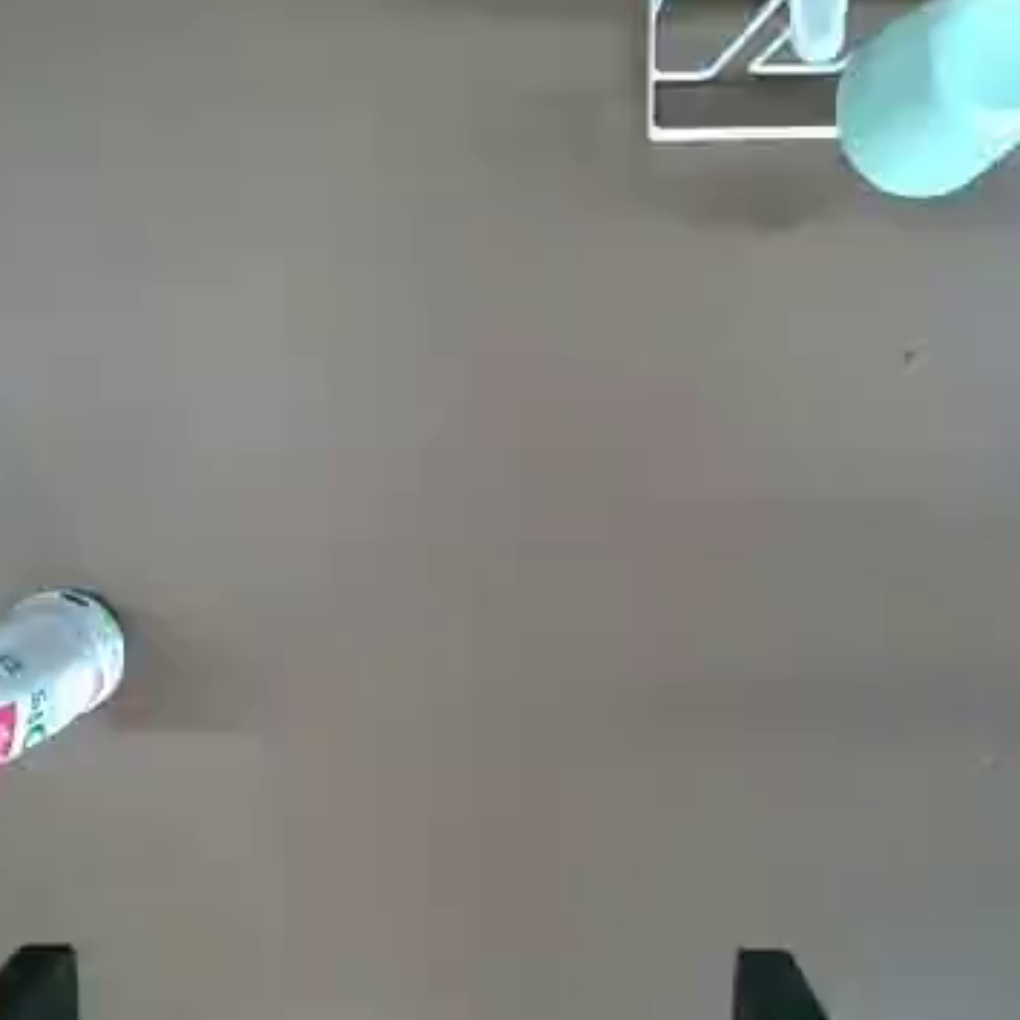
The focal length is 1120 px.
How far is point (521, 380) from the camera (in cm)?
57.8
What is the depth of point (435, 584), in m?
0.596
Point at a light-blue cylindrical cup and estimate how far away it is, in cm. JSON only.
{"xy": [958, 81], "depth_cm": 40.0}
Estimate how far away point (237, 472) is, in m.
0.590
